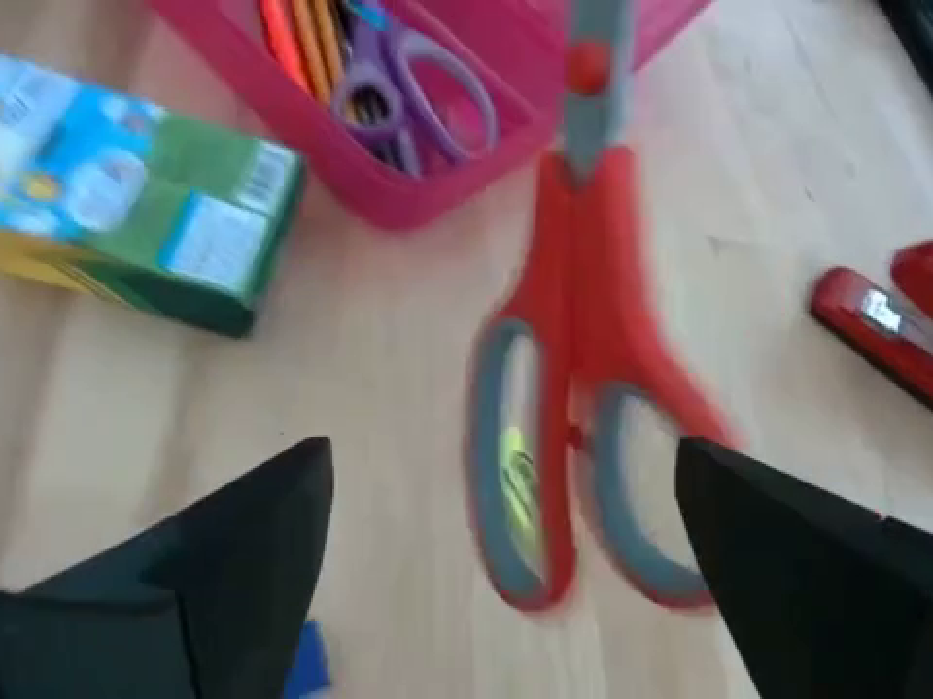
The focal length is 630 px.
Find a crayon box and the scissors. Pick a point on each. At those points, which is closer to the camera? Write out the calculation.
Crayon box: at (92, 193), depth ≈ 20.8 cm
Scissors: at (580, 311), depth ≈ 12.3 cm
Depths: 12.3 < 20.8
Closer to the camera: scissors
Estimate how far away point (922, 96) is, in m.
0.474
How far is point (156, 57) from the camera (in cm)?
28.1
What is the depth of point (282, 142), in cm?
27.5
